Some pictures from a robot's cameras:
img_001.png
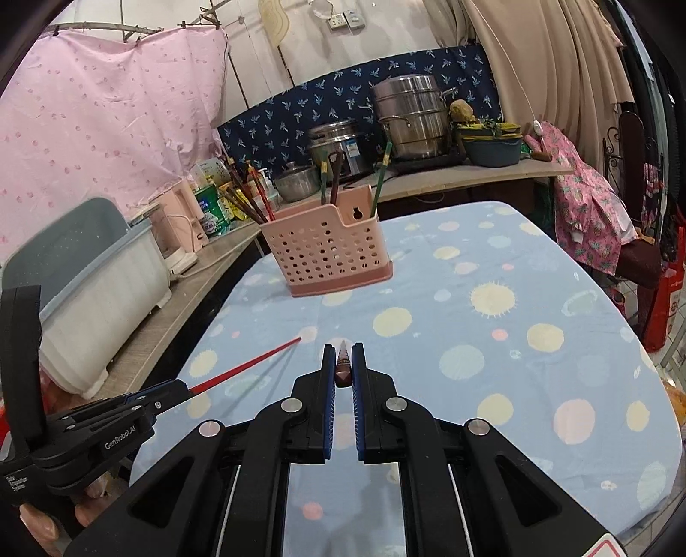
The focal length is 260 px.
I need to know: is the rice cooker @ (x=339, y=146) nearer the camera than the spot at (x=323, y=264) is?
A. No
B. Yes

A. No

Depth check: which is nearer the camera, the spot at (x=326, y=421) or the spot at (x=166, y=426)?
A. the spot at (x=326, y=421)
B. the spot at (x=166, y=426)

A. the spot at (x=326, y=421)

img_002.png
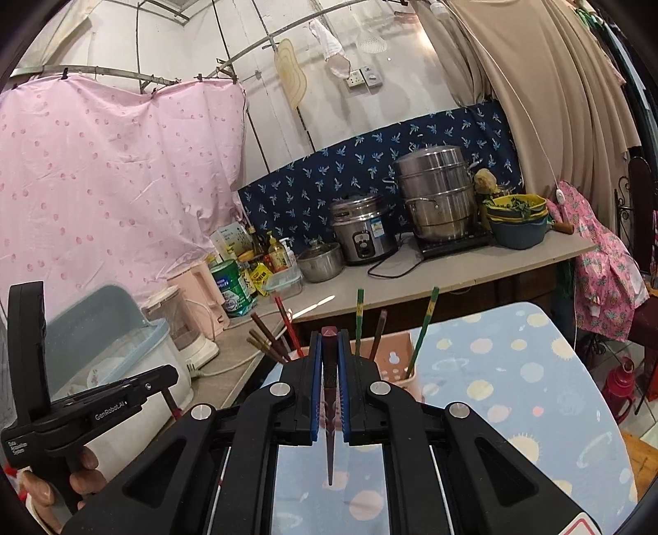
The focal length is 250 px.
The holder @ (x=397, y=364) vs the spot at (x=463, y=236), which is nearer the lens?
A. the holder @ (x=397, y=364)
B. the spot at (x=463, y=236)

A. the holder @ (x=397, y=364)

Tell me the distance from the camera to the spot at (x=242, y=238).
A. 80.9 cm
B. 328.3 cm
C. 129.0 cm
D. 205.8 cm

C. 129.0 cm

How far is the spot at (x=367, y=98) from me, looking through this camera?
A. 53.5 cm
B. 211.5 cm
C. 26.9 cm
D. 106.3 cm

D. 106.3 cm

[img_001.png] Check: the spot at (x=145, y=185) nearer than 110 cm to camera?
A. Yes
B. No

A. Yes

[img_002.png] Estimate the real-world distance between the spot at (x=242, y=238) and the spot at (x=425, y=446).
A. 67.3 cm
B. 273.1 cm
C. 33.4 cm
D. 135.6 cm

D. 135.6 cm

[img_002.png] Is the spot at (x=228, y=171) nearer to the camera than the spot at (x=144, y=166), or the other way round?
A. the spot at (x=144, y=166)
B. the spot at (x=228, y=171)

A. the spot at (x=144, y=166)

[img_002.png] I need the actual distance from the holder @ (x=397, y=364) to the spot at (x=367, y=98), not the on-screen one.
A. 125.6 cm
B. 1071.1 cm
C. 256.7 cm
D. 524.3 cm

A. 125.6 cm

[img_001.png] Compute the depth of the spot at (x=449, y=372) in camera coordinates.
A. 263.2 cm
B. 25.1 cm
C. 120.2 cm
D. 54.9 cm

B. 25.1 cm

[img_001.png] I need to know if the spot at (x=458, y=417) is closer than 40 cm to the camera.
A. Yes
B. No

A. Yes

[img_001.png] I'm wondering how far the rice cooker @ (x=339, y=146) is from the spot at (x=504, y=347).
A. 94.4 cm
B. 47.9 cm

A. 94.4 cm

